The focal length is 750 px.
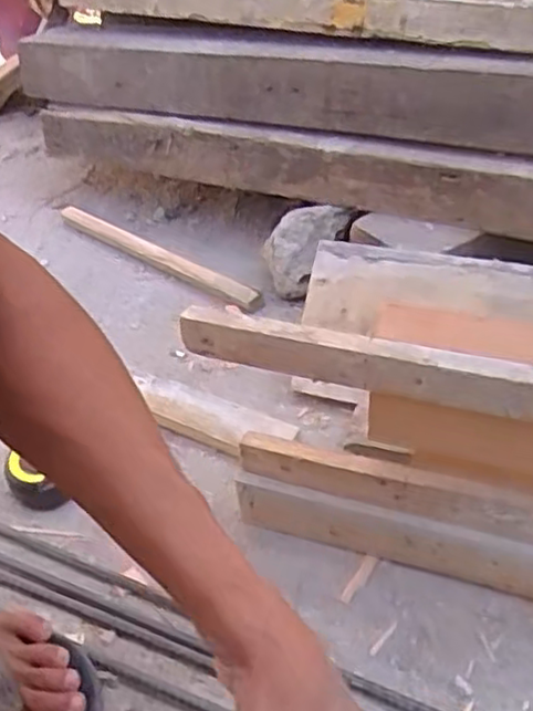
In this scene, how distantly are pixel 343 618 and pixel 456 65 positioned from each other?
0.563m

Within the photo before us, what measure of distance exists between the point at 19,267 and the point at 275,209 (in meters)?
0.670

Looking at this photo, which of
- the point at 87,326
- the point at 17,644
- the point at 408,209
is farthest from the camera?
the point at 408,209

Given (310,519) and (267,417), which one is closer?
(310,519)

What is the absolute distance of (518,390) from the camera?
491 mm

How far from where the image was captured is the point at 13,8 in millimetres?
1380

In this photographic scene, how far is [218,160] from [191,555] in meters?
0.610

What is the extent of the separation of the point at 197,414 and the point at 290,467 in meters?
0.167

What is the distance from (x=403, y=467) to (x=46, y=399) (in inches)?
12.28

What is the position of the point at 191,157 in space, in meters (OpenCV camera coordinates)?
(-0.094, -0.248, 0.919)

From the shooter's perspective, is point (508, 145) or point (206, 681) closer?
point (206, 681)

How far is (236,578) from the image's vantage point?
40.1cm

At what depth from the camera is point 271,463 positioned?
0.643m

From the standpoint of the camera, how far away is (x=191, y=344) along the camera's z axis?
566 millimetres

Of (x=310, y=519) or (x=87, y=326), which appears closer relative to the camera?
(x=87, y=326)

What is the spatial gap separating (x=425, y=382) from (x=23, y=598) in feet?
1.282

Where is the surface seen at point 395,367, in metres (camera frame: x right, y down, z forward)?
(0.086, 0.007, 0.512)

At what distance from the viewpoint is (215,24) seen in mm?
867

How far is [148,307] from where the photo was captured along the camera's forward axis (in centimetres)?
92.8

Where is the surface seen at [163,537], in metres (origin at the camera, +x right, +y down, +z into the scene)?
(-0.055, 0.096, 0.402)

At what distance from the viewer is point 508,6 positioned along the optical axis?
29.90 inches

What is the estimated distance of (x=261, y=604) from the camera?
0.401m

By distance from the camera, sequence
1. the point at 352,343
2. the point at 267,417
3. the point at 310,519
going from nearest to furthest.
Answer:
1. the point at 352,343
2. the point at 310,519
3. the point at 267,417
